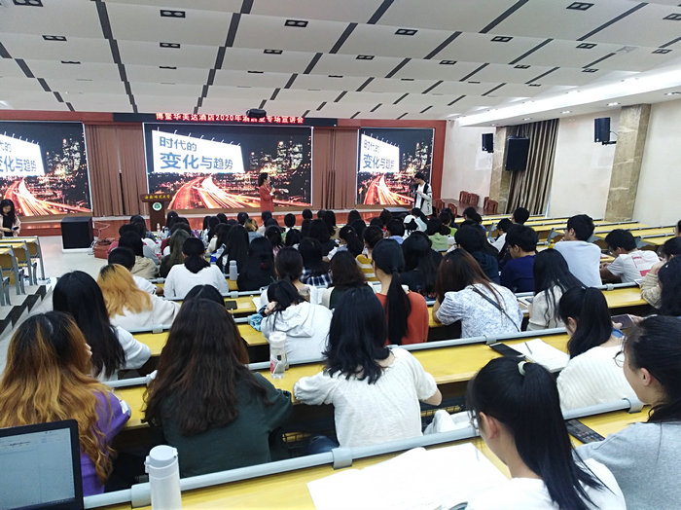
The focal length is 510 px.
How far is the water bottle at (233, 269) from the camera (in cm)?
447.4
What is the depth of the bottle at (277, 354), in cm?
214.6
